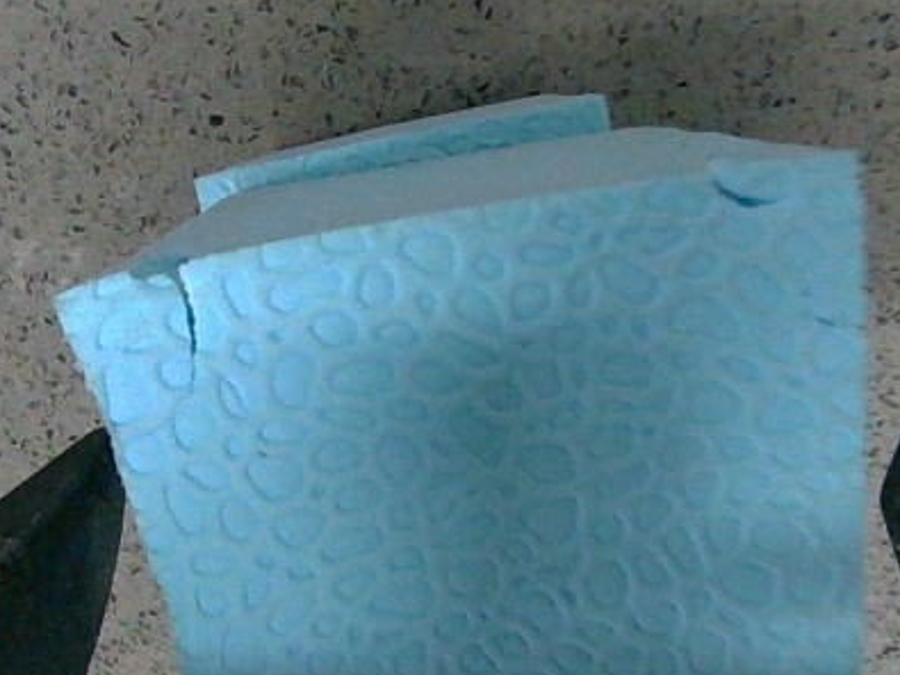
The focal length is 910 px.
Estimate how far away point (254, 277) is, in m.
0.070
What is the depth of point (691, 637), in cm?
7.3
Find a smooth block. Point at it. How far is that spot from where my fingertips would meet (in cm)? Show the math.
Where the fingertips would meet: pixel (503, 468), depth: about 10.2 cm
Smooth block: pixel (486, 432), depth: about 7.1 cm
Forward = object depth - fingertip depth = 7.1 - 10.2 = -3.1 cm
Right of the fingertips: about -0.4 cm
Down from the fingertips: about -0.8 cm
Distance = sqrt(forward^2 + right^2 + down^2) = sqrt((-3.1)^2 + (-0.4)^2 + (-0.8)^2) = 3.2 cm
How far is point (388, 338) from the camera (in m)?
0.070
